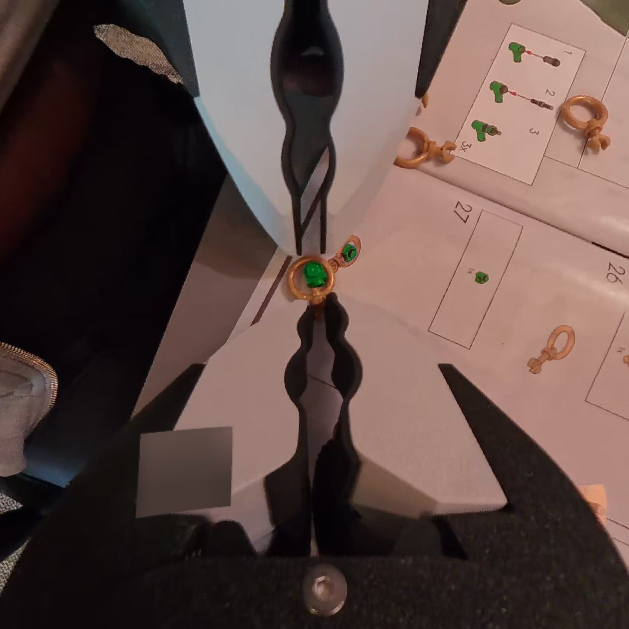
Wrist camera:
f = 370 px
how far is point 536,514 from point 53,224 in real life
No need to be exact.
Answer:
25 cm
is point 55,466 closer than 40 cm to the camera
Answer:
yes
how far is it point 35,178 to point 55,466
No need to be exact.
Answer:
20 cm
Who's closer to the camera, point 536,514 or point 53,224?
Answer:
point 536,514
